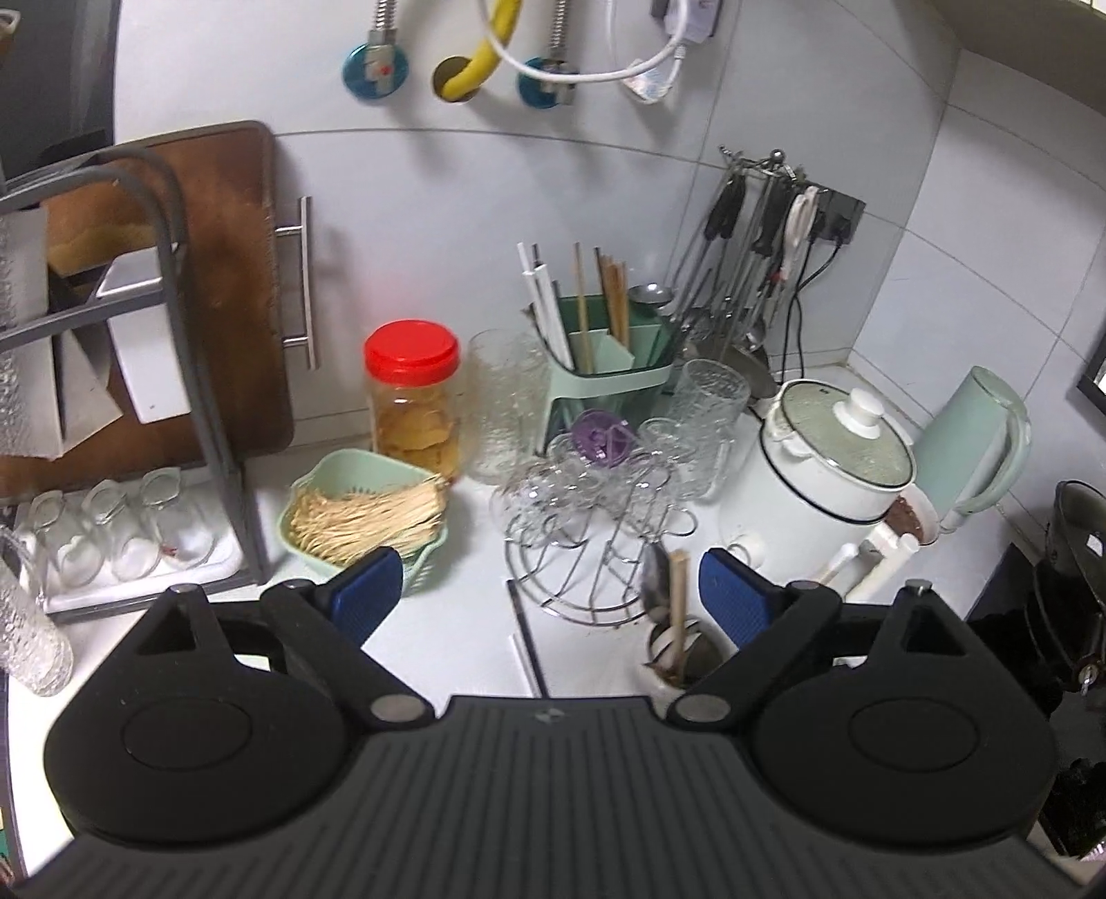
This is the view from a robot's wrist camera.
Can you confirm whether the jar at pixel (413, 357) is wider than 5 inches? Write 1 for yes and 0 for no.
0
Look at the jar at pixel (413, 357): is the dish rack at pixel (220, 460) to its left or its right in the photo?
left
